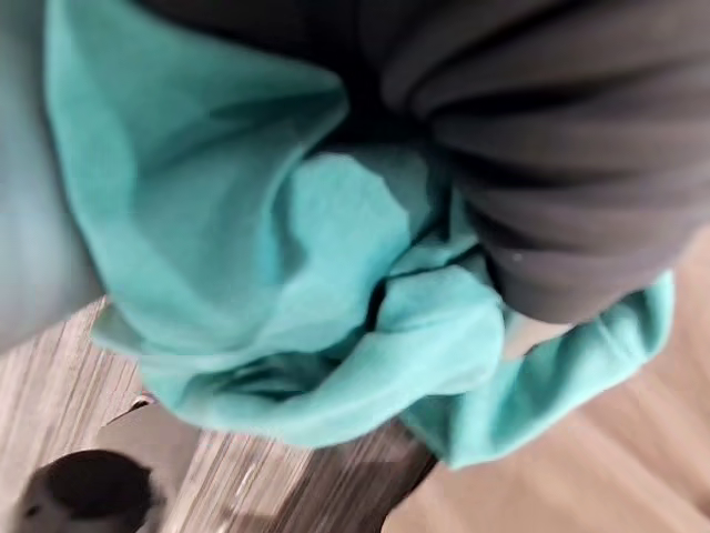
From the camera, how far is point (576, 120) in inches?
2.76

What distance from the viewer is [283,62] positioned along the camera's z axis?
9.5 centimetres

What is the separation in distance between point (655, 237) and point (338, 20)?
0.372 ft

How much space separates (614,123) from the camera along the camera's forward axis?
0.209 ft

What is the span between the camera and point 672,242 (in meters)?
0.10

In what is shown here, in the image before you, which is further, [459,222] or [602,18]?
[459,222]

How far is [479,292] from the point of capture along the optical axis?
0.10m

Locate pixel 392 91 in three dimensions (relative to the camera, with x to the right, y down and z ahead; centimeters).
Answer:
(0.7, -4.7, 8.6)

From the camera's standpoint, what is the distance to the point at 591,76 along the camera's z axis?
6.0 cm

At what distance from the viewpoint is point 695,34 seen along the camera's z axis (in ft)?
0.20

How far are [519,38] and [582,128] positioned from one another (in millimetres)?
24

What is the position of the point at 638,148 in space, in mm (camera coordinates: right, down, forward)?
(60, -28, 73)

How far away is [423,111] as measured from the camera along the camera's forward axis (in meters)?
0.09

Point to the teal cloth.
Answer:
(288,289)

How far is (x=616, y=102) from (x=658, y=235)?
56 mm

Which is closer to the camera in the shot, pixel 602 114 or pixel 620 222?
pixel 602 114

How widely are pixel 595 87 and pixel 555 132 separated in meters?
0.03
